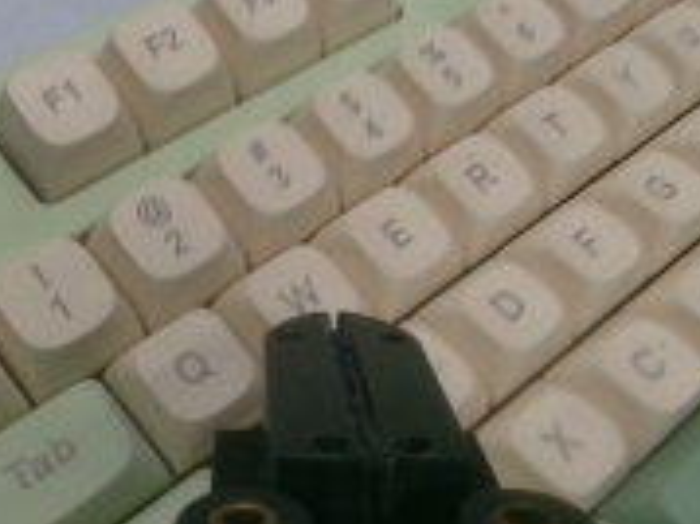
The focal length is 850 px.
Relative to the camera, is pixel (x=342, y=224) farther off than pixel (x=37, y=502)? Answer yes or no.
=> yes
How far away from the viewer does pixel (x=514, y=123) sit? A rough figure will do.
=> roughly 15 cm
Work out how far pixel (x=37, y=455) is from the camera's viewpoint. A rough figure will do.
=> roughly 10 cm
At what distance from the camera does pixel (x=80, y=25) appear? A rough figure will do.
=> roughly 19 cm
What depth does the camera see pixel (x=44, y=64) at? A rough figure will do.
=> roughly 13 cm
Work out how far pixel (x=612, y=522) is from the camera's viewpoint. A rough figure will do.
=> roughly 11 cm
